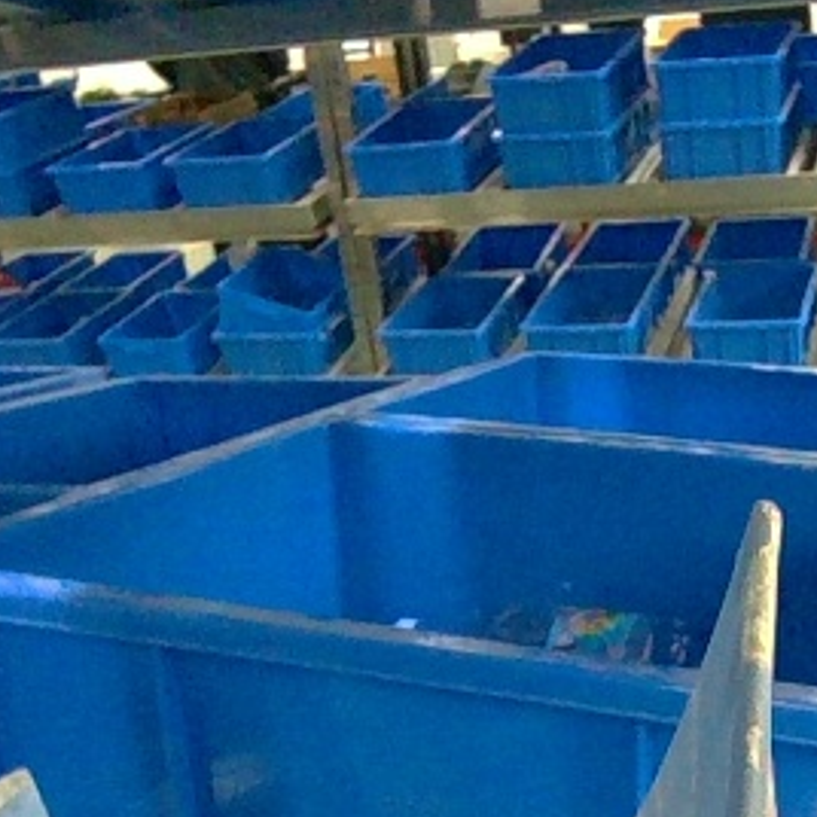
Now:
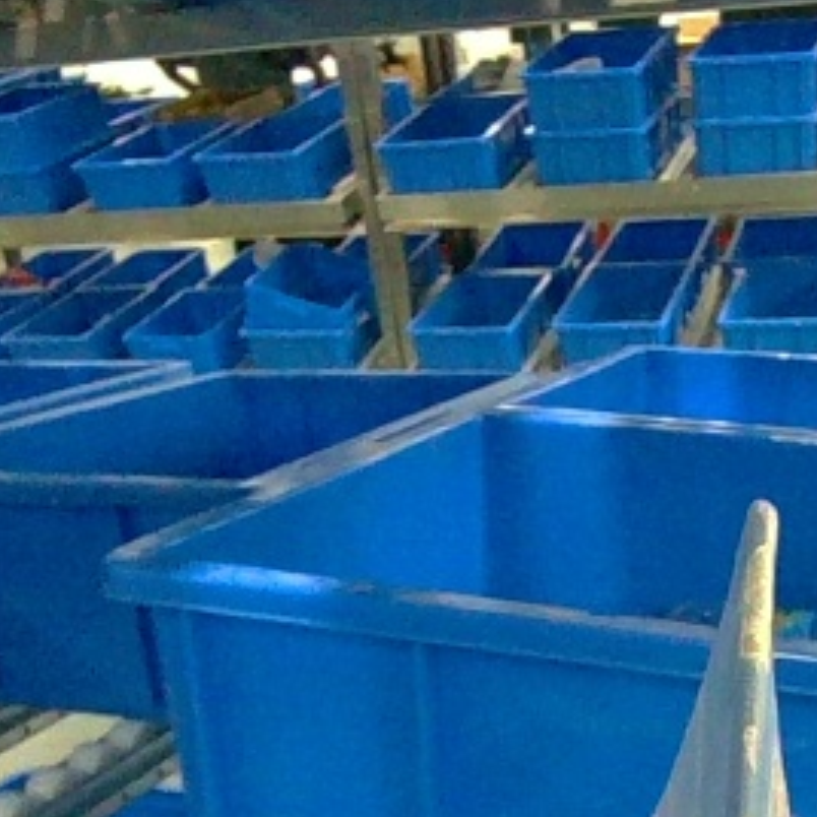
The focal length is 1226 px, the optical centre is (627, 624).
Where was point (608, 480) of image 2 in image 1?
[447, 486]
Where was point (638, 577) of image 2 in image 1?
[486, 581]
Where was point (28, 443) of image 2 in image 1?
out of view
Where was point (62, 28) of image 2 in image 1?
out of view
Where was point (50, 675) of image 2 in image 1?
out of view
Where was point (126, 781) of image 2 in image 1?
out of view
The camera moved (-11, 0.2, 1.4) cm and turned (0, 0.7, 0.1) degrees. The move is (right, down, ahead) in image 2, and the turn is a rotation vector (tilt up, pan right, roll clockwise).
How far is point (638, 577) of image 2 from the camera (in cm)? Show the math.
In image 1: (486, 581)
Lens distortion: small
With the camera's turn undone = (486, 581) rotated by (0, -0.7, -0.1) degrees = (471, 581)
Shift in x = 471 - 638 = -167 px
Pixels from centre = 471 - 627 = -156 px
Depth = (focal length * move right - pixels from centre * move ahead) / shift = (1226 * (-11) - (-156) * 1.4) / (-167) = (-13486 - (-218.4)) / (-167) = -13267.6 / (-167) = 79.4 cm
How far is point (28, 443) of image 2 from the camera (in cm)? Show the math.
In image 1: out of view, so can't triangulate
Estimated depth: about 92.4 cm
